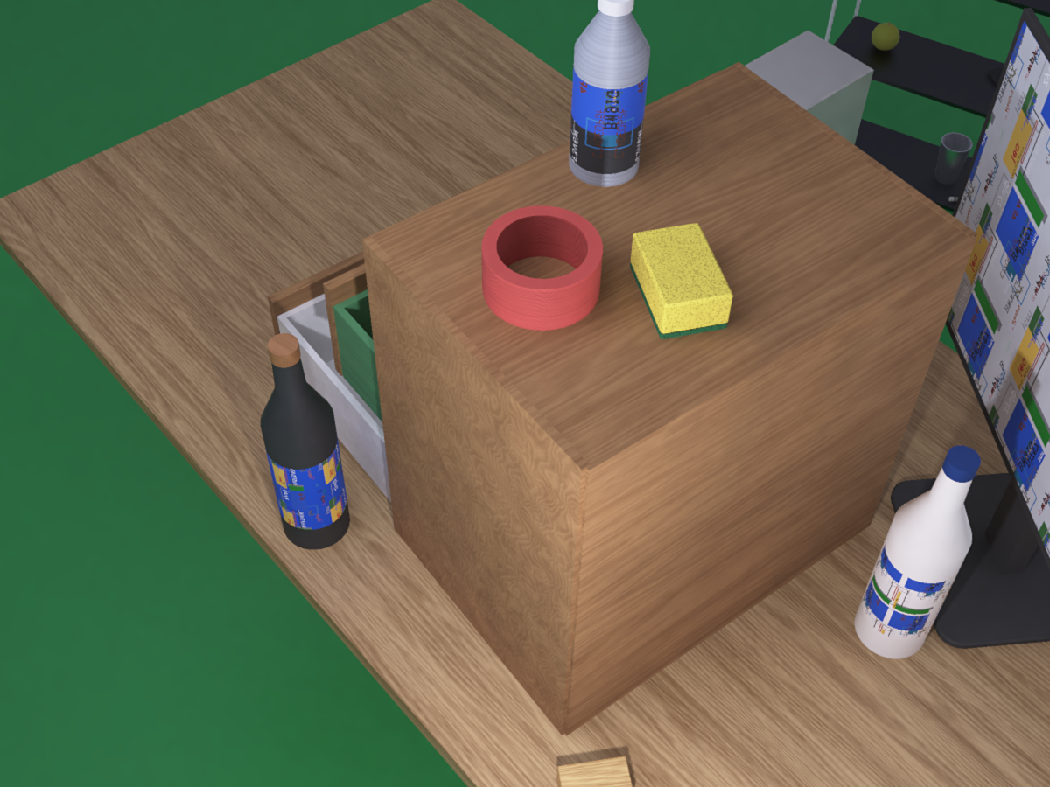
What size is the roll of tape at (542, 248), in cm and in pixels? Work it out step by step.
Actual size ≈ 11.0 cm
Endpoints: (542, 205), (542, 330)
Size in the image = 330 − 205 = 125 px
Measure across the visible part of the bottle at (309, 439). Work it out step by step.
Actual size ≈ 7.4 cm
Endpoints: (265, 447), (336, 435)
Size in the image = √((336 − 265)² + (447 − 435)²) = 72 px
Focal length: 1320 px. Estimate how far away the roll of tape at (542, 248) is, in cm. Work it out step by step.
Distance from the camera = focal length × actual size / size in the image = 1320 × 11.0 / 125 = 116.2 cm
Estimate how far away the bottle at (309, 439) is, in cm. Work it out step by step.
Distance from the camera = focal length × actual size / size in the image = 1320 × 7.4 / 72 = 135.7 cm
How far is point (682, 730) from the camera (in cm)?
134.9
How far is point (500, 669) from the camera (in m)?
1.391
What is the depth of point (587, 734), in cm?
134.4
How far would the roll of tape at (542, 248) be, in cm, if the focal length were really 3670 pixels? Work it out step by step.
Distance from the camera = focal length × actual size / size in the image = 3670 × 11.0 / 125 = 323.0 cm
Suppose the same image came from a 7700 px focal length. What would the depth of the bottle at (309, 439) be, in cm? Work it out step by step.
Distance from the camera = focal length × actual size / size in the image = 7700 × 7.4 / 72 = 791.4 cm
